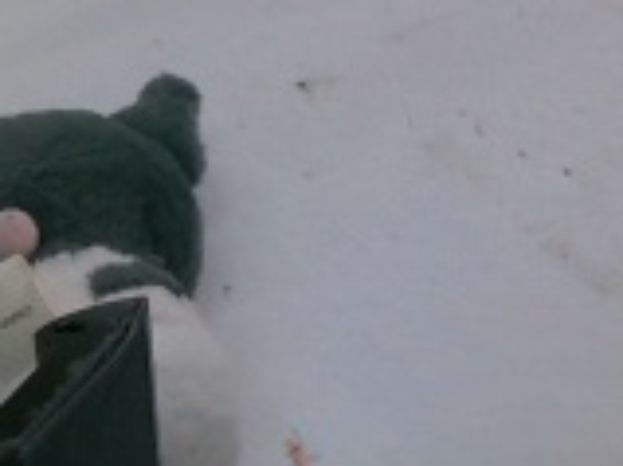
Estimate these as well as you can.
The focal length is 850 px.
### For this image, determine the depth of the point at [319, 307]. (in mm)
214 millimeters.

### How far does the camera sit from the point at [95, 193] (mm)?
174 millimeters.

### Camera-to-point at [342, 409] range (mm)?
192 millimeters.

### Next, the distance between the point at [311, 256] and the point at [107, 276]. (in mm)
83 millimeters.

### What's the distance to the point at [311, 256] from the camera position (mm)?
227 millimeters.

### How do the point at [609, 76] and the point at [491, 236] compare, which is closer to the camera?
The point at [491, 236].

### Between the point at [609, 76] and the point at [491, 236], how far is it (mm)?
86 millimeters.

